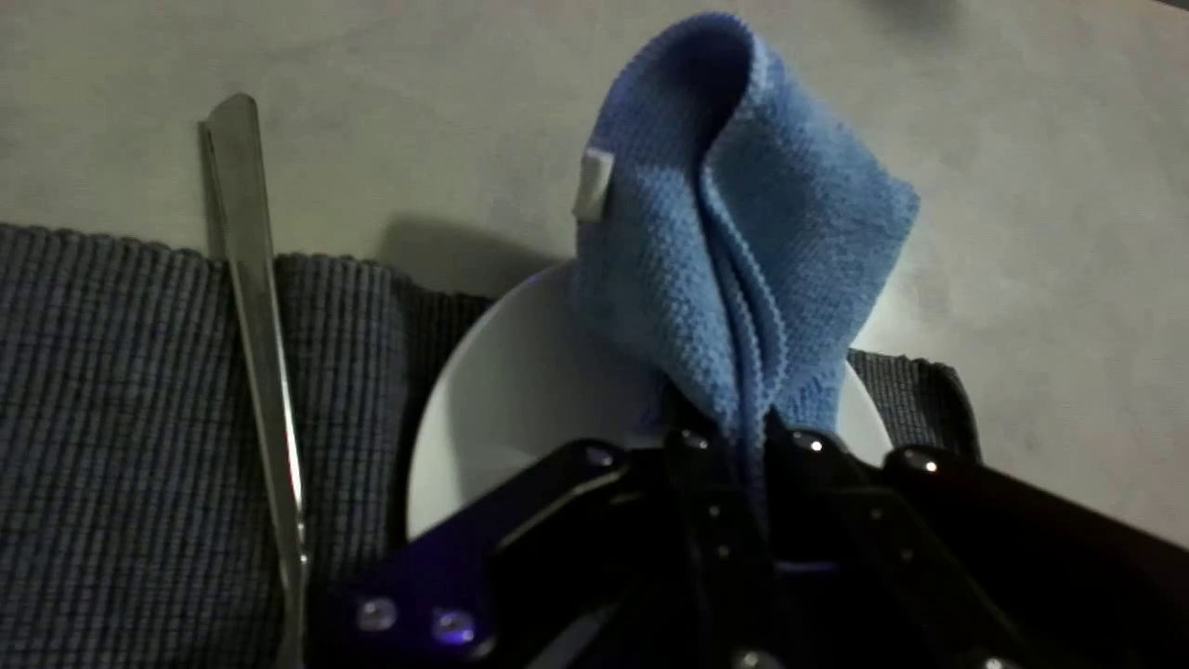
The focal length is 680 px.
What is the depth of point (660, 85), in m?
0.148
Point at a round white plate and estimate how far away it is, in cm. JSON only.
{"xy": [519, 372], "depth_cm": 17.2}
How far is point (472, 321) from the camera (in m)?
0.175
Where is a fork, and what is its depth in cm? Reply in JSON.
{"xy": [265, 372], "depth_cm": 15.0}
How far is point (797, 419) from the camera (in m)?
0.155
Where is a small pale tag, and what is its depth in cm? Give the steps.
Position in the image: (593, 184)
Edge pixels: (586, 223), (599, 150)
Span in pixels = sqrt((599 - 586)**2 + (223 - 150)**2) = 74 px
Real span ~ 1.6 cm
Depth = focal length * real span / span in pixels = 680 * 1.6 / 74 = 14.7 cm
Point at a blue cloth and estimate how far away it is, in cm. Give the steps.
Position in the image: (744, 242)
Edge pixels: (601, 109), (847, 351)
Span in pixels = sqrt((847 - 601)**2 + (351 - 109)**2) = 345 px
Real span ~ 7.9 cm
Depth = focal length * real span / span in pixels = 680 * 7.9 / 345 = 15.6 cm
